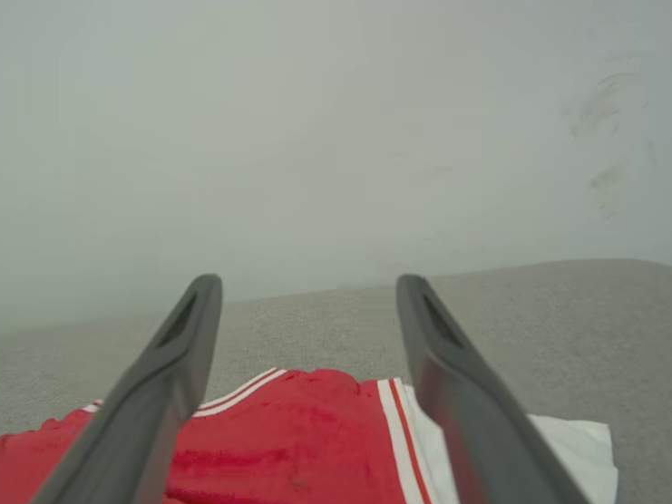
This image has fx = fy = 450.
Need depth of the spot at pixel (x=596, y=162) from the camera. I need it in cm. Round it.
It's about 56 cm away.
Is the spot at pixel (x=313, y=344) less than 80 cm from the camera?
Yes
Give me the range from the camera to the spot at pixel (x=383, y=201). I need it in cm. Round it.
About 58 cm.
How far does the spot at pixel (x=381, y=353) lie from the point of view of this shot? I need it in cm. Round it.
That's 35 cm.
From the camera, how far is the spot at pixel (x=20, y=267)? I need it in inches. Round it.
It's 24 in away.
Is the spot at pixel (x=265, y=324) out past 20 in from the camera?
No
